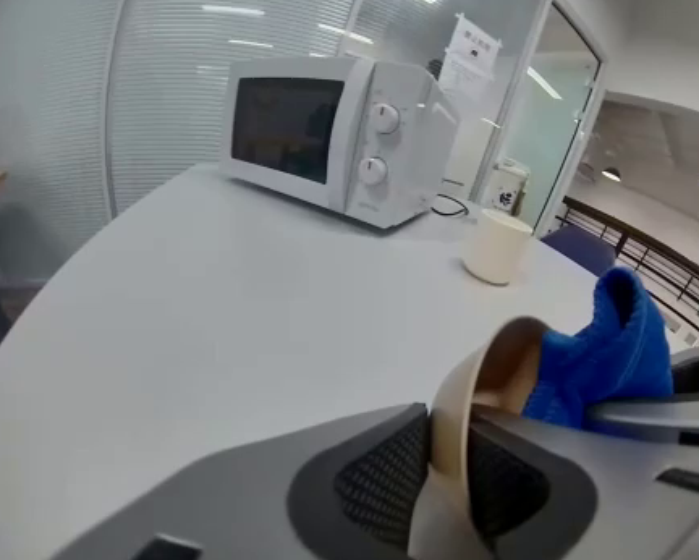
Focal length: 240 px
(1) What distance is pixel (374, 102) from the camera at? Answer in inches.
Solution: 11.8 in
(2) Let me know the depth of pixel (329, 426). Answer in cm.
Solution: 8.2 cm
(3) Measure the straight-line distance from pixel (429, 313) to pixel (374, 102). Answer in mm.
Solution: 293 mm
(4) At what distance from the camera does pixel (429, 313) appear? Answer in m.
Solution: 0.237 m
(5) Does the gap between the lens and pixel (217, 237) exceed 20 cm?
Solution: yep
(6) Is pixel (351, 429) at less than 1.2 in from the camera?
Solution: nope
